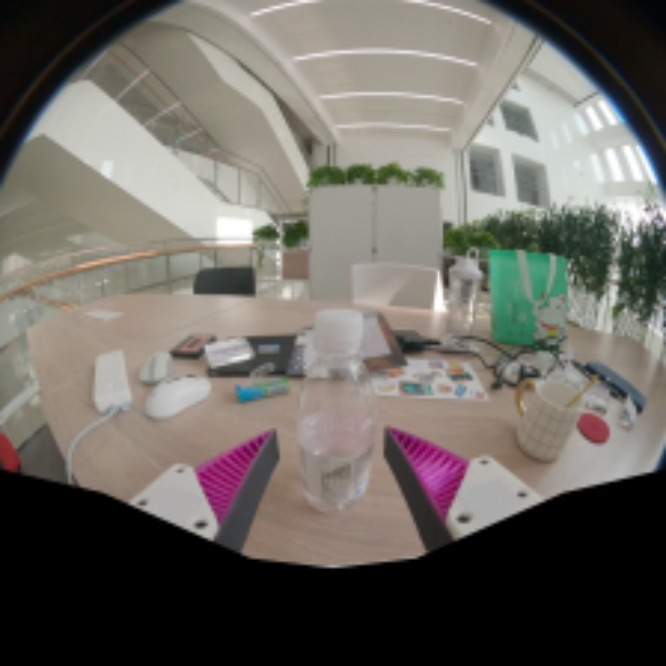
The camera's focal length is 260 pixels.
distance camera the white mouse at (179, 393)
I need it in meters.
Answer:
It's about 0.314 meters away.
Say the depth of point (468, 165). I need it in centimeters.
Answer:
The depth is 548.4 centimeters.
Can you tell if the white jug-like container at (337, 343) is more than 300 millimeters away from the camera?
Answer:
No.
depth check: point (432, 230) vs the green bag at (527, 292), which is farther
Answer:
It would be point (432, 230).
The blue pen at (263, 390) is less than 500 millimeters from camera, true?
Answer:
Yes.
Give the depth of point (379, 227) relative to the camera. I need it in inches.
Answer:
Its depth is about 106.1 inches.
